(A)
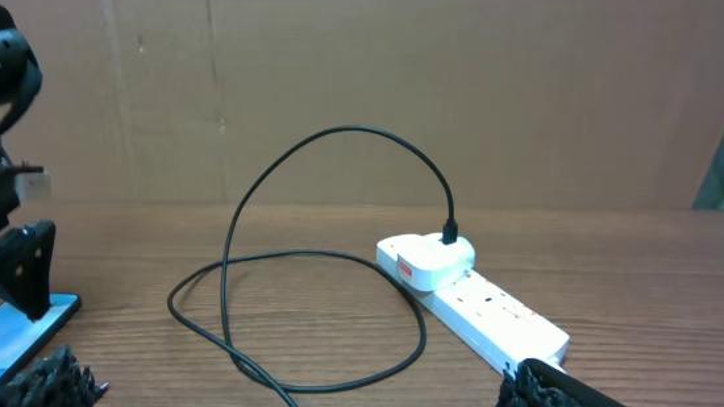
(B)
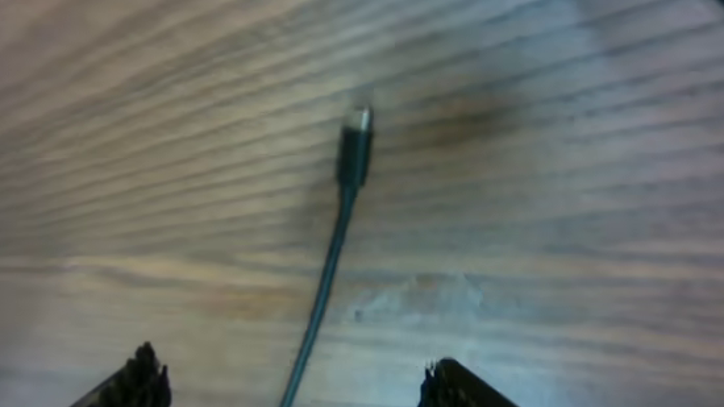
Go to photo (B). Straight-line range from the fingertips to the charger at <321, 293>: 83 millimetres.
